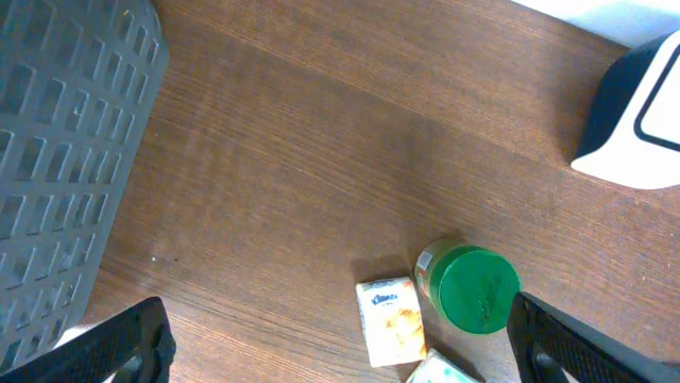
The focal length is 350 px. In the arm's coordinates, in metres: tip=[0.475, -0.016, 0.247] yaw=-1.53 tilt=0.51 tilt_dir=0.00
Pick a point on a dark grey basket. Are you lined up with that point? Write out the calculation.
Dark grey basket: pixel (83, 48)
Where the gripper would land: (332, 239)
Offset right in the image ≈ -0.162 m
Offset up in the image ≈ 0.130 m
Image right, in the arm's axes = (cos(yaw), sin(yaw)) = (cos(-1.53), sin(-1.53)) = (0.041, -0.999)
Image up, in the arm's axes = (-sin(yaw), cos(yaw)) = (0.999, 0.041)
Move = offset right · image right + offset up · image up = -0.162 · (0.041, -0.999) + 0.130 · (0.999, 0.041) = (0.123, 0.167) m
Target = tip + move = (0.475, -0.016) + (0.123, 0.167) = (0.598, 0.151) m
Distance to move = √(0.123² + 0.167²) = 0.207 m
Lined up (within 0.02 m)? 0.207 ≥ 0.02, so no
